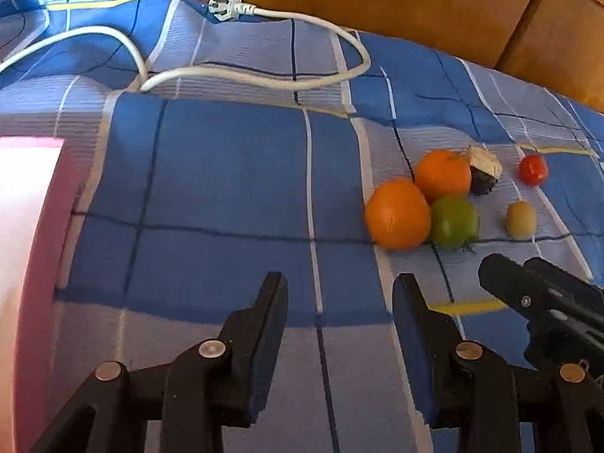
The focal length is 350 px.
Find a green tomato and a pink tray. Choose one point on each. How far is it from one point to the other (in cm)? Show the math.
Green tomato: at (454, 221), depth ~ 19.8 cm
Pink tray: at (46, 249), depth ~ 11.7 cm
Offset in the image plane ~ 19.9 cm
Depth offset = 19.8 - 11.7 = 8.1 cm
Straight-line distance = sqrt(offset in the image plane**2 + depth offset**2) = sqrt(19.9**2 + 8.1**2) = 21.5 cm
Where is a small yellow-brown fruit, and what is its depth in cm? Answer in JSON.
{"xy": [521, 218], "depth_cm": 22.4}
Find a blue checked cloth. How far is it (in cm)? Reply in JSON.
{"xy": [227, 168], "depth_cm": 19.6}
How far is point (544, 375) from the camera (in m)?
0.07
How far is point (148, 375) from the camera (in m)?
0.07
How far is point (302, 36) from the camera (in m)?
0.30
